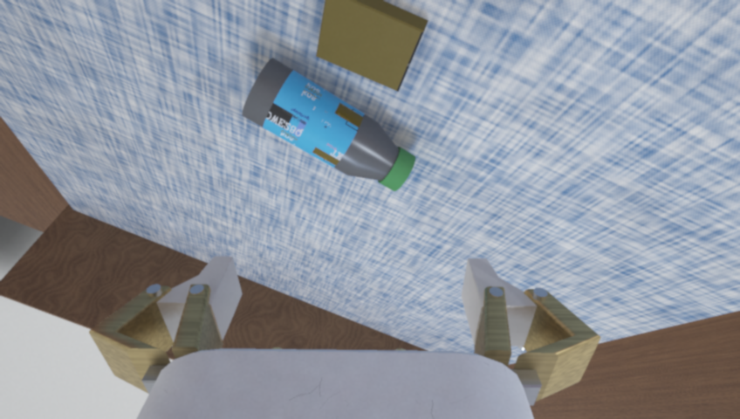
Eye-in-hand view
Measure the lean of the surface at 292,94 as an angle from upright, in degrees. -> 21°
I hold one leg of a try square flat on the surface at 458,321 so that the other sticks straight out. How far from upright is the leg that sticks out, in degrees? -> 0°
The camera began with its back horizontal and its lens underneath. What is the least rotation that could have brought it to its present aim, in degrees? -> 58°
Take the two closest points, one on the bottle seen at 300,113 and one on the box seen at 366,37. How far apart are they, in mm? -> 19 mm
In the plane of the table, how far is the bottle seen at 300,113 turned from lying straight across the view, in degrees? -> 27°
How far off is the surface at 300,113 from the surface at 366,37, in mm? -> 62 mm
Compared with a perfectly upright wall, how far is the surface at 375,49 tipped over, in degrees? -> 90°
